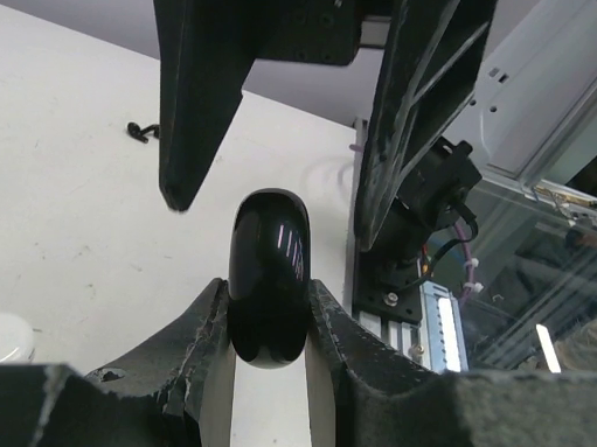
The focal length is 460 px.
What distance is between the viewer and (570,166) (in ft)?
2.593

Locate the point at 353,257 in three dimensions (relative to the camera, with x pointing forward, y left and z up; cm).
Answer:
(49.3, -5.8, -3.6)

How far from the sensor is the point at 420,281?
468 millimetres

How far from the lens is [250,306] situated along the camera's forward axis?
4.17 inches

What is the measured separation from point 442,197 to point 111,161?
0.337 m

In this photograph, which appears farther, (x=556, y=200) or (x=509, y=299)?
(x=556, y=200)

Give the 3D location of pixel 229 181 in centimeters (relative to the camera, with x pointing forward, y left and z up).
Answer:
(51.9, 7.9, 4.8)

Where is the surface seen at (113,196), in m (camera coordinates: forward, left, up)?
(0.442, 0.182, 0.027)

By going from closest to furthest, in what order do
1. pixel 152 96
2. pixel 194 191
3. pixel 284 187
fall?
pixel 194 191, pixel 284 187, pixel 152 96

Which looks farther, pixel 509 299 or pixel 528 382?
pixel 509 299

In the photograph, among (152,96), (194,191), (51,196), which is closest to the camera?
(194,191)

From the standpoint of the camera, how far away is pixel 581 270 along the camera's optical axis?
0.647 m

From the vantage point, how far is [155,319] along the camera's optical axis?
0.356 metres

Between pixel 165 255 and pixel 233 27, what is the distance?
0.293 meters

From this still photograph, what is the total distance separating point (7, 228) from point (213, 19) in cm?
33.2

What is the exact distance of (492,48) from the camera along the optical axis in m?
0.672

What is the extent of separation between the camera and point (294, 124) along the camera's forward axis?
66.7cm

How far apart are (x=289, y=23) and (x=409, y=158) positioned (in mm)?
69

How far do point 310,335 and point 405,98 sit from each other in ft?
0.202

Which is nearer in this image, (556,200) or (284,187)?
(284,187)

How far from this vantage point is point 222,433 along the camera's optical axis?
10.7 centimetres

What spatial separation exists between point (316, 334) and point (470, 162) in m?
0.356

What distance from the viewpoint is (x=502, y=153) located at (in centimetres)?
75.6
